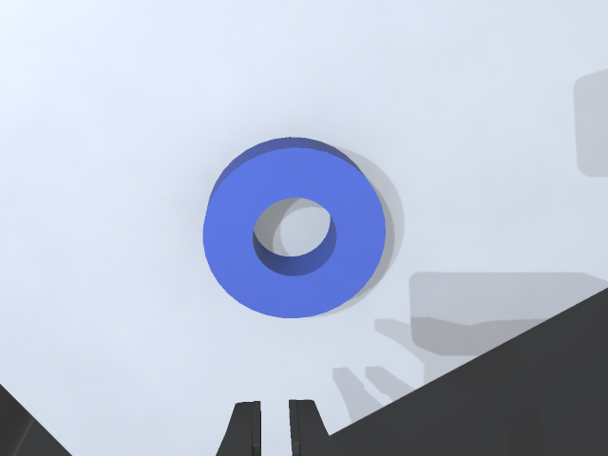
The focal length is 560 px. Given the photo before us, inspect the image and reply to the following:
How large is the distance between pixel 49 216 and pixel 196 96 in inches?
3.02

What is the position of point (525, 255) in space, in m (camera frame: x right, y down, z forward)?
(0.095, 0.012, 0.245)

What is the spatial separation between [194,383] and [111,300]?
5.4 centimetres

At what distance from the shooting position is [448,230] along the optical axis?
23.7cm

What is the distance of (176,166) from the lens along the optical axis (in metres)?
0.22

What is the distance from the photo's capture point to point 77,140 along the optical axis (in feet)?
0.69

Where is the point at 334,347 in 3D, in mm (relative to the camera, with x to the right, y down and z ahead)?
(14, 54, 253)

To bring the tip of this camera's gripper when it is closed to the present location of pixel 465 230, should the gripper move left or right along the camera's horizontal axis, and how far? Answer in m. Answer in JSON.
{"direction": "right", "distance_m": 0.076}

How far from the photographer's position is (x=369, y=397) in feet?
0.87

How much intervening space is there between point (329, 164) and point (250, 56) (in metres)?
0.05

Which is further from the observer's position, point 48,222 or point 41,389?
point 41,389

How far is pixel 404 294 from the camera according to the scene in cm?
24.6

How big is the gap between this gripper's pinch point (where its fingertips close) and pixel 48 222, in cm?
12.7

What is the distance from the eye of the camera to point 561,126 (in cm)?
22.6

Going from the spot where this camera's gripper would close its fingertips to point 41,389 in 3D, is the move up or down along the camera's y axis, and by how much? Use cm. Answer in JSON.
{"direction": "down", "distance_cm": 2.3}

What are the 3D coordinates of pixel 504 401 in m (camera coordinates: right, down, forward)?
(0.491, 0.424, 1.397)

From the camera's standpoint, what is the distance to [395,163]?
225 mm

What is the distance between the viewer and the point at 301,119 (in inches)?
8.48

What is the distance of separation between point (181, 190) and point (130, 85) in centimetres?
4.4

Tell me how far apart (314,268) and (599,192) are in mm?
123

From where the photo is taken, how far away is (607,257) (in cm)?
24.9

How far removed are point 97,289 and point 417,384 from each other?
0.15 metres
